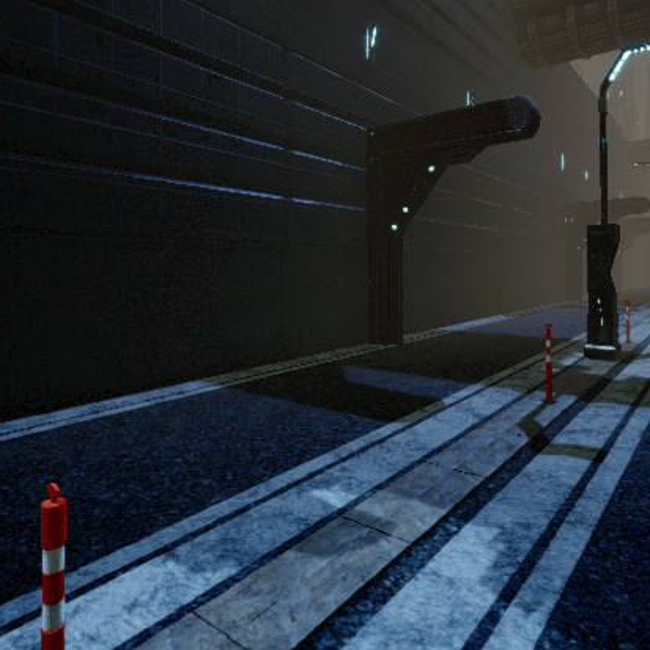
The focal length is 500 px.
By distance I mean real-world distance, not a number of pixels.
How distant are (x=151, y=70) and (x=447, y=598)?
7.17 metres

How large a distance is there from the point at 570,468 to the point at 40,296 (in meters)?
6.09

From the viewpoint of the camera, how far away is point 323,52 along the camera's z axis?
33.1ft

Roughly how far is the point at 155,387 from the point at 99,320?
131 cm

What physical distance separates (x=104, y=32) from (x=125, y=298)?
3617 millimetres

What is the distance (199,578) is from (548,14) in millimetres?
21914

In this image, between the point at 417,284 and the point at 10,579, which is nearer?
the point at 10,579

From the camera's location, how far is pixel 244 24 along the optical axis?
834 cm

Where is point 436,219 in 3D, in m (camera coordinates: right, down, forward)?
(3.27, -3.14, 14.62)

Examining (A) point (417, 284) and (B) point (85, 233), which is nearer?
(B) point (85, 233)

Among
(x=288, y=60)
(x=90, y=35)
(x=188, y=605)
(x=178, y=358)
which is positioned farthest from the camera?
(x=288, y=60)

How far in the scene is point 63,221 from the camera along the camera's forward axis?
6.10 metres

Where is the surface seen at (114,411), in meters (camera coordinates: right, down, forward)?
(-2.59, 1.03, 6.29)

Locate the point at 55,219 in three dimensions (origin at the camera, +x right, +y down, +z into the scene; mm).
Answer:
(-3328, -1311, 6022)

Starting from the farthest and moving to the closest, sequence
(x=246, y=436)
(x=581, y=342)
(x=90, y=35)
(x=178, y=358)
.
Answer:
1. (x=581, y=342)
2. (x=178, y=358)
3. (x=90, y=35)
4. (x=246, y=436)

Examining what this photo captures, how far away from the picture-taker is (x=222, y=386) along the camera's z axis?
7.59 m

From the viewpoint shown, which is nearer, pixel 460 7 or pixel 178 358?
pixel 178 358

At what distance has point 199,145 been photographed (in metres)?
7.58

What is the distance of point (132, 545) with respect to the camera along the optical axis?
3.35 metres

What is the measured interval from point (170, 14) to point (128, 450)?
6158 mm

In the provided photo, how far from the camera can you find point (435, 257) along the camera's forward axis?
14.7m

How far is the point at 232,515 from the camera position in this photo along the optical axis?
12.3 feet

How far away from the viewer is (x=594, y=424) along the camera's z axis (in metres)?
5.81
